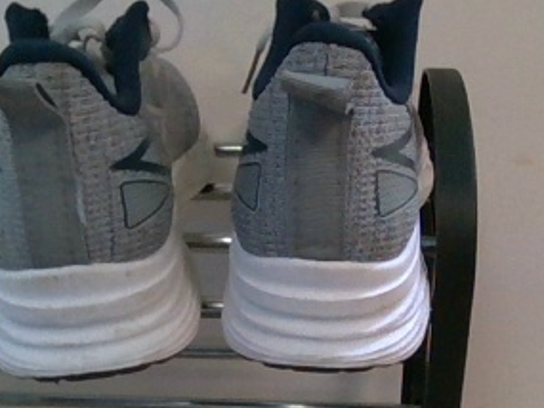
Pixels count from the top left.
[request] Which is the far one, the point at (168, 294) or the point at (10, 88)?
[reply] The point at (168, 294), by depth.
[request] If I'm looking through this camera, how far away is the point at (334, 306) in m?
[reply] Roughly 0.270 m from the viewpoint.
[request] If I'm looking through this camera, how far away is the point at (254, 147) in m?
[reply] 0.276 m from the camera.
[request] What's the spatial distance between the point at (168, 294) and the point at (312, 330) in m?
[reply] They're about 0.060 m apart.
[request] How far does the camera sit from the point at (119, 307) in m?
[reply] Estimated at 0.281 m.
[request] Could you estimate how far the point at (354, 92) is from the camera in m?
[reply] Maybe 0.253 m.
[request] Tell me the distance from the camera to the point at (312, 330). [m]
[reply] The point at (312, 330) sits about 0.275 m away.
